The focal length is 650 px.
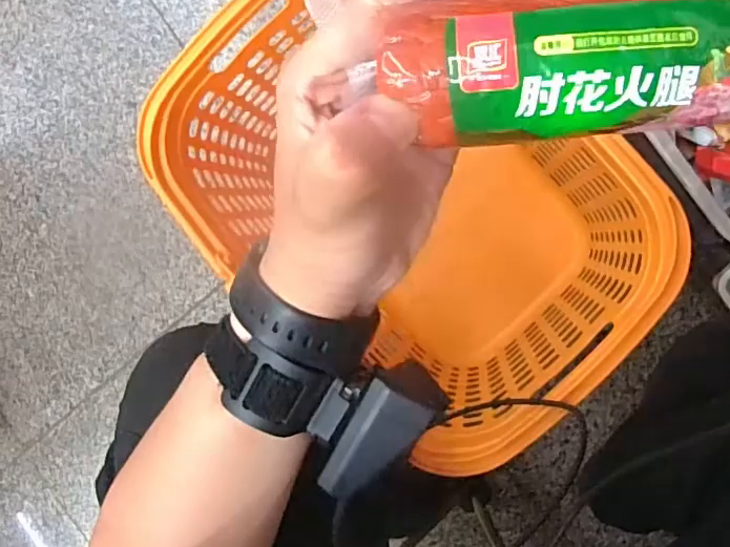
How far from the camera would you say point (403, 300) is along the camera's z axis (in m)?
0.80

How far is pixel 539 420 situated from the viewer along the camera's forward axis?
50.6 cm

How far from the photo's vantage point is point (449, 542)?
0.80 metres

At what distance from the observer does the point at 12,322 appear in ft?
2.94

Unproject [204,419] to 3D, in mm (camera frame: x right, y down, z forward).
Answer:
(-69, 64, 270)

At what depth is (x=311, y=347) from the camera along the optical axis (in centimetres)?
25.7

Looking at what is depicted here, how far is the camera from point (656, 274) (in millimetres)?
488

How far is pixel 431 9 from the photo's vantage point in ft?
0.56

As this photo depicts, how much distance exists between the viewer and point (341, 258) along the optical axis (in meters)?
0.22

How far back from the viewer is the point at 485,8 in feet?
0.54
